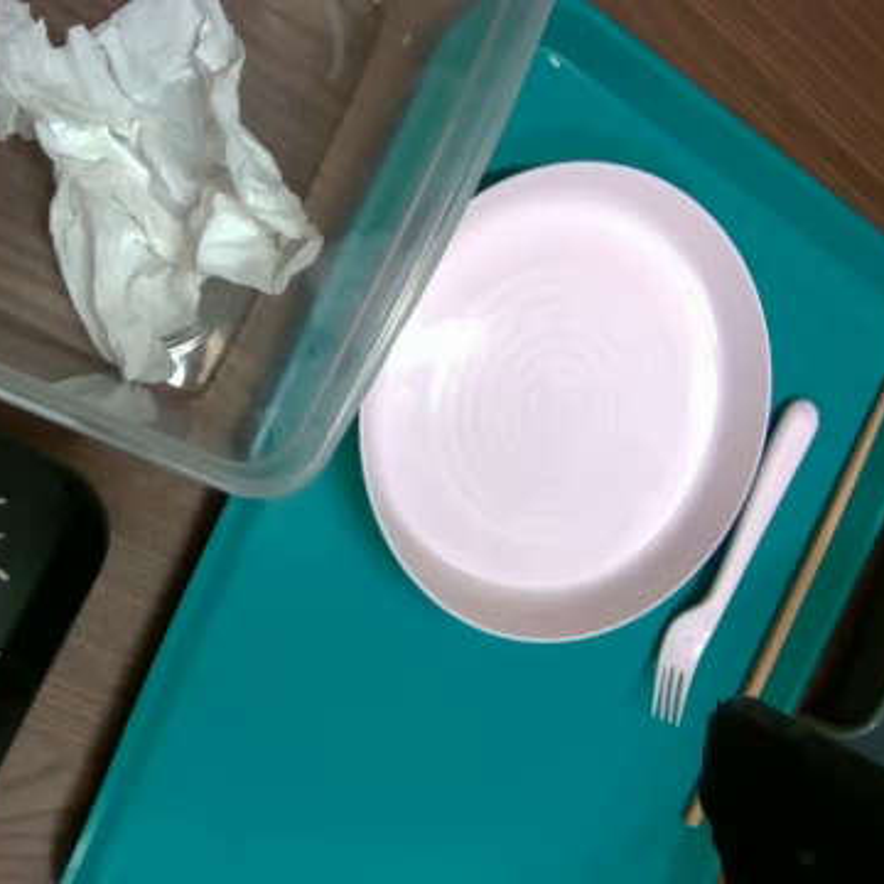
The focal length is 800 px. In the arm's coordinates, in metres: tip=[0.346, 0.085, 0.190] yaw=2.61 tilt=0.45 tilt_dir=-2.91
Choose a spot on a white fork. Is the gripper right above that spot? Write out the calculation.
White fork: pixel (693, 629)
Going straight down, the gripper lands at: (138, 457)
Gap right in the picture: about 0.244 m
Gap up in the picture: about -0.088 m
Picture right, in the arm's axes = (cos(yaw), sin(yaw)) = (cos(2.61), sin(2.61)) = (-0.862, 0.507)
Picture up, in the arm's axes = (-sin(yaw), cos(yaw)) = (-0.507, -0.862)
Move = gap right * picture right + gap up * picture up = 0.244 * (-0.862, 0.507) + (-0.088) * (-0.507, -0.862) = (-0.166, 0.200) m
New position = tip + move = (0.346, 0.085) + (-0.166, 0.200) = (0.180, 0.285) m
Distance to move = sqrt((-0.166)^2 + 0.200^2) = 0.260 m
Lined up (within 0.02 m)? 0.260 >= 0.02, so no
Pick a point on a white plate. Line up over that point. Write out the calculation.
White plate: pixel (566, 403)
Going straight down, the gripper lands at: (138, 457)
Gap right in the picture: about 0.170 m
Gap up in the picture: about 0.017 m
Picture right, in the arm's axes = (cos(yaw), sin(yaw)) = (cos(2.61), sin(2.61)) = (-0.862, 0.507)
Picture up, in the arm's axes = (-sin(yaw), cos(yaw)) = (-0.507, -0.862)
Move = gap right * picture right + gap up * picture up = 0.170 * (-0.862, 0.507) + 0.017 * (-0.507, -0.862) = (-0.155, 0.072) m
New position = tip + move = (0.346, 0.085) + (-0.155, 0.072) = (0.191, 0.157) m
Distance to move = sqrt((-0.155)^2 + 0.072^2) = 0.171 m
Already lined up (within 0.02 m)? 0.171 >= 0.02, so no
